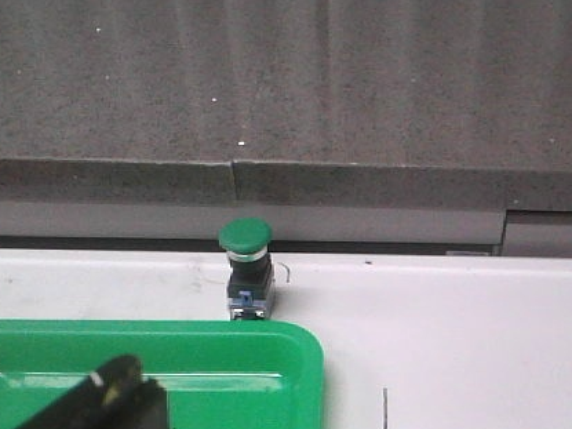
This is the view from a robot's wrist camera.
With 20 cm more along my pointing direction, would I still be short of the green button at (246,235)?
Yes

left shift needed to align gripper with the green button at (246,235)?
Yes

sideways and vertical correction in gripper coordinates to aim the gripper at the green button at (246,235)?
Left 9.6 cm / down 11.5 cm

